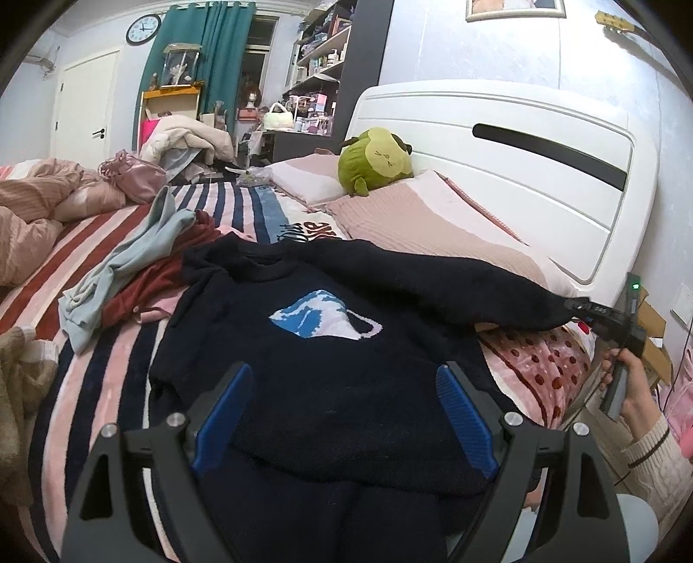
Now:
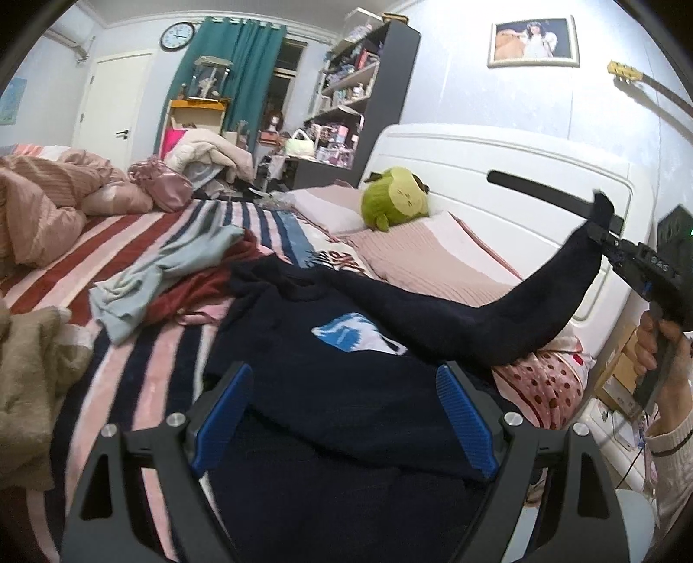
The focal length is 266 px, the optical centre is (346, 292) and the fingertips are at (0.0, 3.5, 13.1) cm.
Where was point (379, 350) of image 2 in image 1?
[340, 335]
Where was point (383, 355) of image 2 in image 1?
[345, 342]
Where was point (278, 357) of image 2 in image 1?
[231, 352]
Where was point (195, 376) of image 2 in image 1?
[146, 379]
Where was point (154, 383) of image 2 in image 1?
[111, 389]
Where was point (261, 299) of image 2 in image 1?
[210, 287]
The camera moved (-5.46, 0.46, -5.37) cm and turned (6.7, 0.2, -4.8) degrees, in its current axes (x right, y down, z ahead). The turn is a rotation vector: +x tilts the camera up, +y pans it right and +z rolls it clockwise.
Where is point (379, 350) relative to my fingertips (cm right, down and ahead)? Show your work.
In image 1: (340, 335)
Lens distortion: small
With the camera's turn undone = (340, 335) rotated by (-6.7, -0.2, 4.8) degrees = (334, 367)
Parallax in x = 334 - 379 = -45 px
Pixels from centre = 334 - 346 = -12 px
Depth = (focal length * move right - pixels from centre * move ahead) / parallax = (266 * (-5.46) - (-12) * (-5.37)) / (-45) = (-1452.36 - 64.44) / (-45) = -1516.8 / (-45) = 33.7 cm
Right of the camera ~ 4.3 cm
Down from the camera ~ 7.5 cm
From the fingertips = (right, down, depth) - fingertips = (4.3, 7.5, 33.7) - (0.0, 3.5, 13.1) = (4.3, 4.0, 20.6) cm
Between the fingers? no
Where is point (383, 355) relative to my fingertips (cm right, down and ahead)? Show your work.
In image 1: (345, 342)
Lens distortion: small
With the camera's turn undone = (345, 342) rotated by (-6.7, -0.2, 4.8) degrees = (338, 375)
Parallax in x = 338 - 383 = -45 px
Pixels from centre = 338 - 346 = -8 px
Depth = (focal length * move right - pixels from centre * move ahead) / parallax = (266 * (-5.46) - (-8) * (-5.37)) / (-45) = (-1452.36 - 42.96) / (-45) = -1495.32 / (-45) = 33.2 cm
Right of the camera ~ 4.8 cm
Down from the camera ~ 8.1 cm
From the fingertips = (right, down, depth) - fingertips = (4.8, 8.1, 33.2) - (0.0, 3.5, 13.1) = (4.8, 4.6, 20.1) cm
Between the fingers? no
